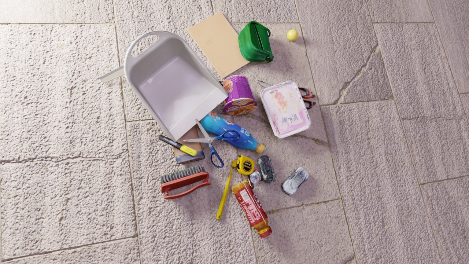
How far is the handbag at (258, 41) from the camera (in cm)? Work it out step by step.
Opposite edges: (255, 21), (255, 62)
True span parallel to the image plane ≈ 14.1 cm
Apparent span = 62 − 21 = 41 px
Focal length ≈ 340 px
Distance from the camera = focal length × true span ÷ apparent span = 340 × 14.1 ÷ 41 = 116.9 cm
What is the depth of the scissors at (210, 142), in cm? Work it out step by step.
Opposite edges: (183, 140), (223, 163)
True span parallel to the image plane ≈ 14.0 cm
Apparent span = √((223 − 183)² + (163 − 140)²) = 46 px
Distance from the camera = focal length × true span ÷ apparent span = 340 × 14.0 ÷ 46 = 103.5 cm
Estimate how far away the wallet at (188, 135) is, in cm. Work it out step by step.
Opposite edges: (194, 125), (202, 159)
True span parallel to the image plane ≈ 10.6 cm
Apparent span = √((202 − 194)² + (159 − 125)²) = 35 px
Distance from the camera = focal length × true span ÷ apparent span = 340 × 10.6 ÷ 35 = 103.0 cm
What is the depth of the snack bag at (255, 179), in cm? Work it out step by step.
Opposite edges: (260, 172), (249, 183)
True span parallel to the image plane ≈ 4.6 cm
Apparent span = √((260 − 249)² + (183 − 172)²) = 16 px
Distance from the camera = focal length × true span ÷ apparent span = 340 × 4.6 ÷ 16 = 97.7 cm
